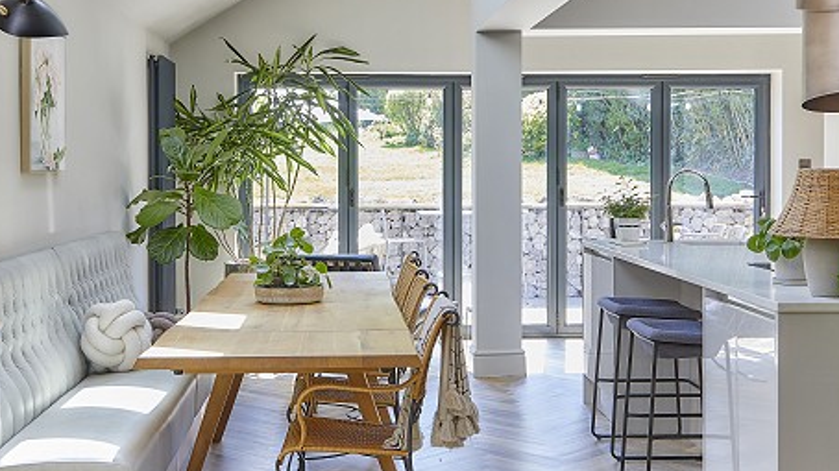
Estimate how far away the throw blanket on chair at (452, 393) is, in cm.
314.6
